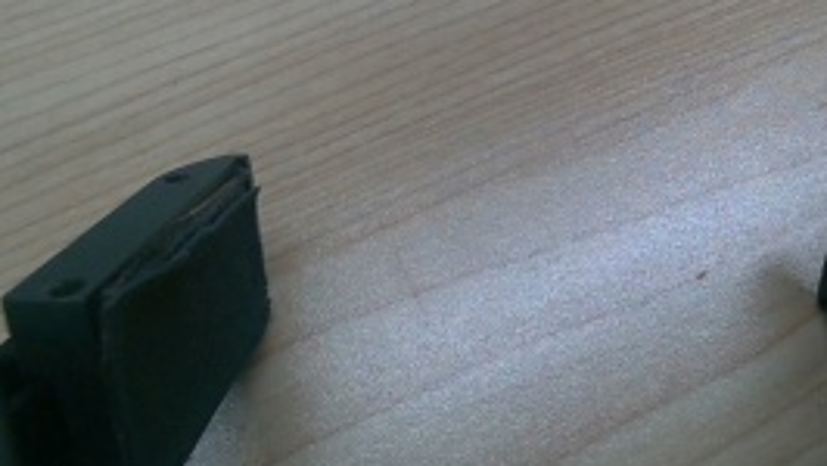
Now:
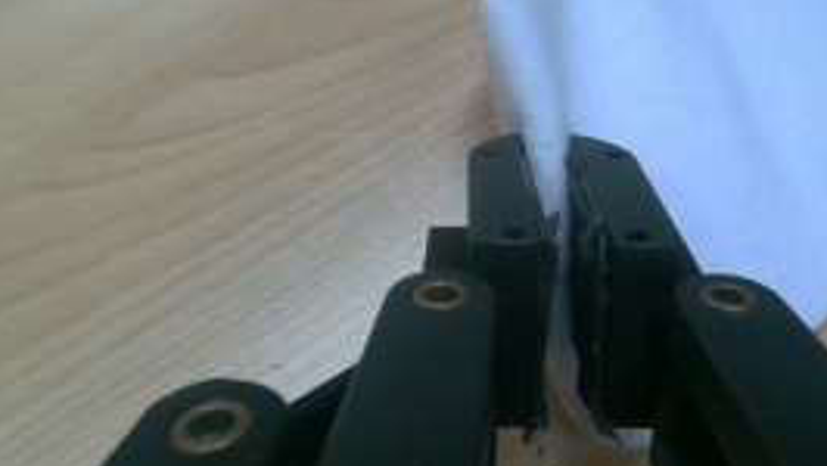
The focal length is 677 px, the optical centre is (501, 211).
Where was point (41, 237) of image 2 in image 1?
out of view
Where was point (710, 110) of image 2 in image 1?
out of view
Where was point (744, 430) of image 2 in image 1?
on the gripper
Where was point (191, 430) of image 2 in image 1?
on the gripper
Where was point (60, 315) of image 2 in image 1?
out of view
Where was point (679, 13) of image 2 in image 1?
out of view
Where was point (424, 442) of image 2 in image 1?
on the gripper
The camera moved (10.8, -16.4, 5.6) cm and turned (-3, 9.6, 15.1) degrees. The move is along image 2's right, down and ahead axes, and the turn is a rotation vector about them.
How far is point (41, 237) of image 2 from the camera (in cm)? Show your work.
In image 1: out of view, so can't triangulate
Estimated depth ≈ 11.4 cm
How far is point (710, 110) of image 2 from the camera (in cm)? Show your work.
In image 1: out of view, so can't triangulate
Estimated depth ≈ 12.3 cm
